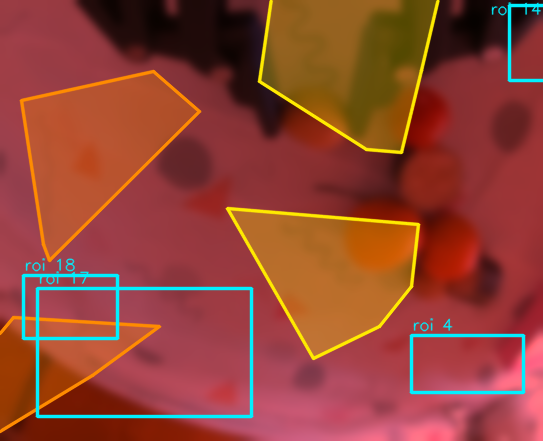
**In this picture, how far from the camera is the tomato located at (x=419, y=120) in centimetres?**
Roughly 10.8 cm from the viewpoint.

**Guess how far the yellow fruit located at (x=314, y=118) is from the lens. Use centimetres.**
It's about 10.6 cm away.

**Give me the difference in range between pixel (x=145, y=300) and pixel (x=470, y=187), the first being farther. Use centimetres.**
That's about 6.1 cm.

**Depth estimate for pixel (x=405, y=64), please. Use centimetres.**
Estimated at 6.6 cm.

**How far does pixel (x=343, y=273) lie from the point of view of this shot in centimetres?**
Approximately 18.2 cm.

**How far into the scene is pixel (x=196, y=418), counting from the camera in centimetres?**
Roughly 27.3 cm from the viewpoint.

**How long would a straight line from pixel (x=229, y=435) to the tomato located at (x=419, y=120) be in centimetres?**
It's about 37.3 cm.

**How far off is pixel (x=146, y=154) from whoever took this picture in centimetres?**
I'd say 14.9 cm.

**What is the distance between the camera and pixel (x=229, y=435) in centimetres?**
I'd say 28.2 cm.

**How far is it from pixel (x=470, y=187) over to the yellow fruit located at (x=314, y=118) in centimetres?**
roughly 11.0 cm

